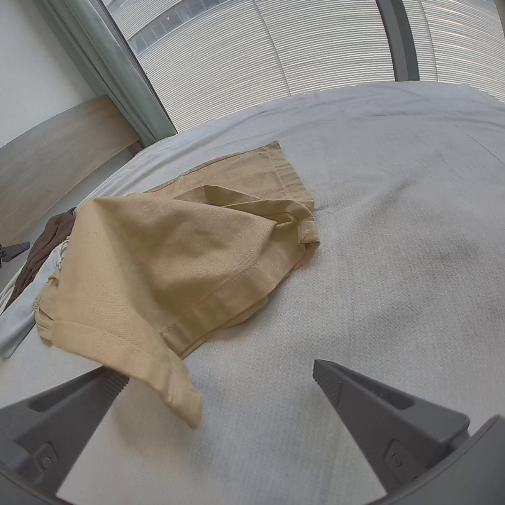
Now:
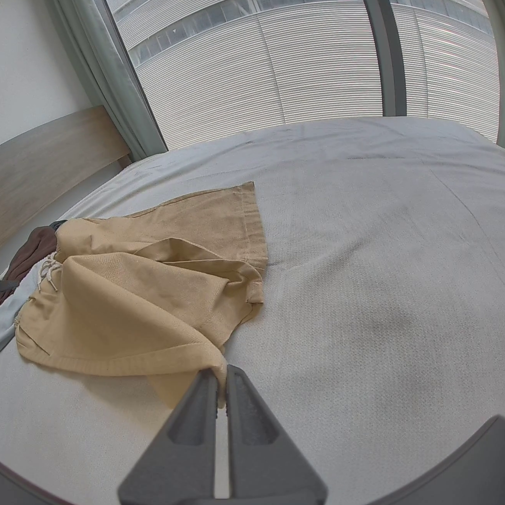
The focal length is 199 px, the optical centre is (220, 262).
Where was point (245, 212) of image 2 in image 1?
[276, 167]
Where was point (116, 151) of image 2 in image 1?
[125, 139]
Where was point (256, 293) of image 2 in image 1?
[310, 232]
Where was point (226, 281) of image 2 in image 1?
[273, 223]
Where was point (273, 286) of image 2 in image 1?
[324, 229]
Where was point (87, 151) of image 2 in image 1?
[97, 141]
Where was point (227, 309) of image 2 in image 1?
[277, 254]
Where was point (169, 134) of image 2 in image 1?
[176, 119]
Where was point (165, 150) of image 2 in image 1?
[175, 132]
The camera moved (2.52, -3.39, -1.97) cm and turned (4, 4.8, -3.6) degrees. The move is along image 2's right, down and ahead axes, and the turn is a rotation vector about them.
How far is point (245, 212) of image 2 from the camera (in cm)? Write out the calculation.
Same point in image 1: (276, 167)
Lens distortion: too large to triangulate
Estimated depth: about 28.2 cm
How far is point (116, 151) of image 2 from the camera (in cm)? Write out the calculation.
Same point in image 1: (125, 139)
Lens distortion: too large to triangulate
Estimated depth: about 111.8 cm
